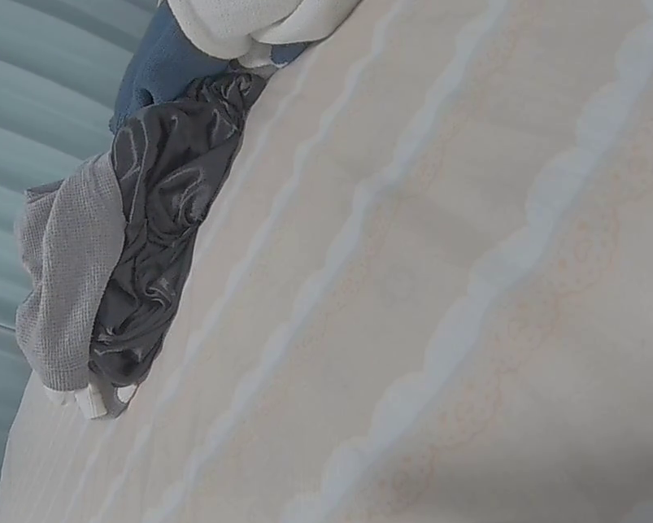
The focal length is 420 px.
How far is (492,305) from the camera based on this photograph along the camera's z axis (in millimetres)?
127

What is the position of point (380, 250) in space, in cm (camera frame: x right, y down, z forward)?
(2.1, -0.5, 17.4)

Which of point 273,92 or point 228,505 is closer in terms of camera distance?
point 228,505

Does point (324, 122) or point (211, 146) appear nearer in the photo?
point (324, 122)

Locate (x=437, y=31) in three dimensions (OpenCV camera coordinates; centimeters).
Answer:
(5.7, -11.2, 20.4)

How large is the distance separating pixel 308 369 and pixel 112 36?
1.48m

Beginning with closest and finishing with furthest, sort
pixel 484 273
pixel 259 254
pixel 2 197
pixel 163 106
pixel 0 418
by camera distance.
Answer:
pixel 484 273
pixel 259 254
pixel 163 106
pixel 2 197
pixel 0 418

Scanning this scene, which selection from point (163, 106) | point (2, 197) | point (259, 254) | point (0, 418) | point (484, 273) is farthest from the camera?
point (0, 418)

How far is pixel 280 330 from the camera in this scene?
201mm

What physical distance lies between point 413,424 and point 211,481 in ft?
0.39

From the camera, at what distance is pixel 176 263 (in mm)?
335

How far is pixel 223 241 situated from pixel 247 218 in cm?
3.1

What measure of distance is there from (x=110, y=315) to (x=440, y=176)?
0.835 ft

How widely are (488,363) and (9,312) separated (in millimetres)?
1851

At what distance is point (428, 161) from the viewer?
0.17 m

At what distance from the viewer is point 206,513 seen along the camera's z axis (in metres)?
0.18

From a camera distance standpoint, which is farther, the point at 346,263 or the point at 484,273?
the point at 346,263

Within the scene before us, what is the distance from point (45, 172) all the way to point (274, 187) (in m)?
1.41

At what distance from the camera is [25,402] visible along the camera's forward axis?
3.637ft

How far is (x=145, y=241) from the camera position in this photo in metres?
0.34

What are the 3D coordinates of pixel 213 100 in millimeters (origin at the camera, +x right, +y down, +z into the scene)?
(-90, -140, 353)

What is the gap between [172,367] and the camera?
0.917 feet

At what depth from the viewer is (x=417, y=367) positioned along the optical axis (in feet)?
0.45
